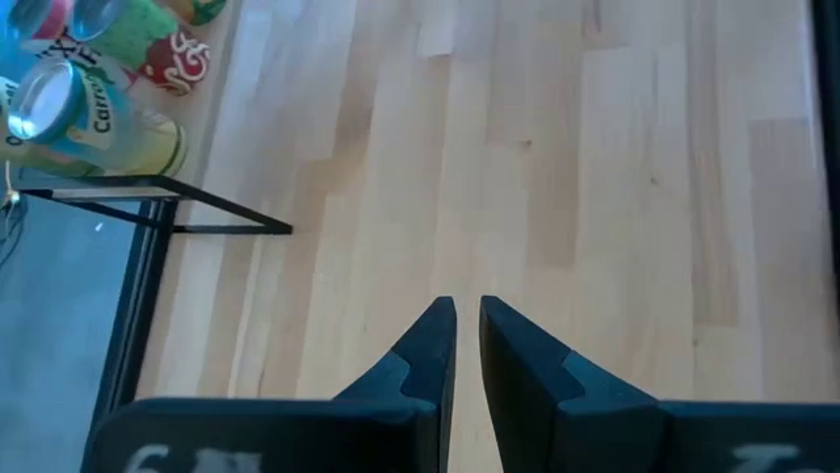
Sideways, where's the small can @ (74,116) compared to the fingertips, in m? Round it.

Left: 0.27 metres.

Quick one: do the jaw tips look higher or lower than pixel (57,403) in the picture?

Higher.

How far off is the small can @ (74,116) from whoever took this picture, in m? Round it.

Approximately 0.31 metres.

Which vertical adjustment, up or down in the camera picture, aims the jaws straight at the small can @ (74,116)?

Up.

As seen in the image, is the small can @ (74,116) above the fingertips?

Yes.

